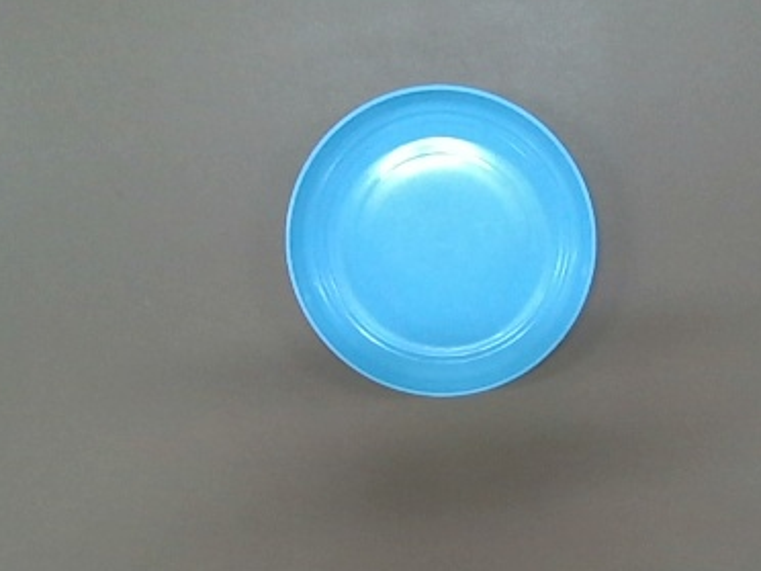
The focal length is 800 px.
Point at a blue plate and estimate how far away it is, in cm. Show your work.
Pixel: (440, 240)
Edges: (441, 86), (441, 396)
Size in the image = 396 - 86 = 310 px
Physical size ≈ 19.6 cm
Depth = focal length × physical size / size in the image = 800 × 19.6 / 310 = 50.6 cm
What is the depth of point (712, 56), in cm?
49.8
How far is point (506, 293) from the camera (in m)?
0.53
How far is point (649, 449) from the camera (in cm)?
55.7
